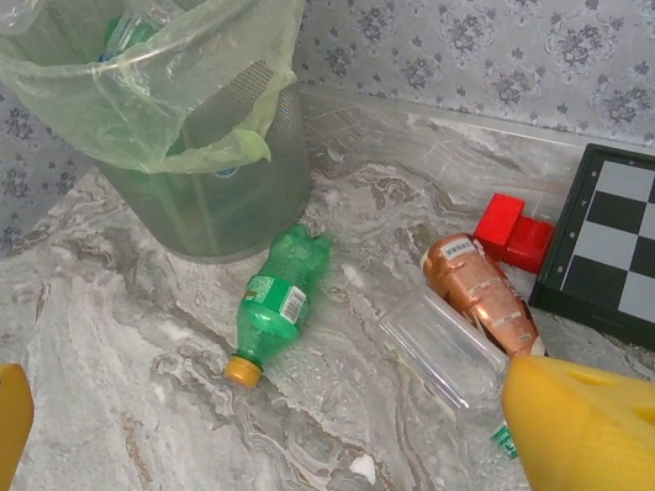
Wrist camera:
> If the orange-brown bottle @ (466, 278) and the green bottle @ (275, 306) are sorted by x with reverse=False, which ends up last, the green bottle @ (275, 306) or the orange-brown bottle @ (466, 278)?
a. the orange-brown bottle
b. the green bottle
a. the orange-brown bottle
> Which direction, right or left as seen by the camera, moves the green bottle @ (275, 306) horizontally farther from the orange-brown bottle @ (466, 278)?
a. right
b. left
b. left
